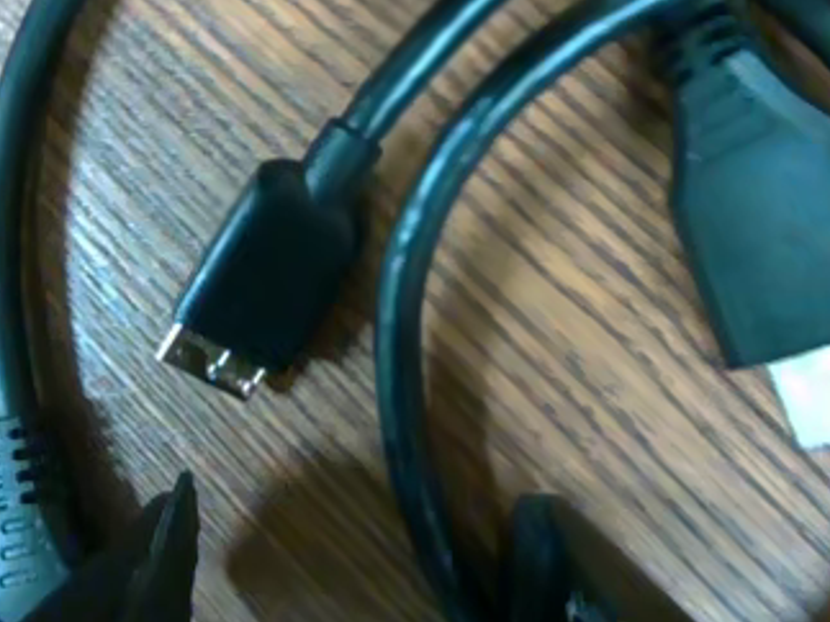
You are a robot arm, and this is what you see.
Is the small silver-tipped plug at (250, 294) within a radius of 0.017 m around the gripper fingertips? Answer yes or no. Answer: no
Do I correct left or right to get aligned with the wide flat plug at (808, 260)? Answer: right
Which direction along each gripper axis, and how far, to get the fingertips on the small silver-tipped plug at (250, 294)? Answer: left: 0.013 m / up: 0.025 m / forward: 0.012 m
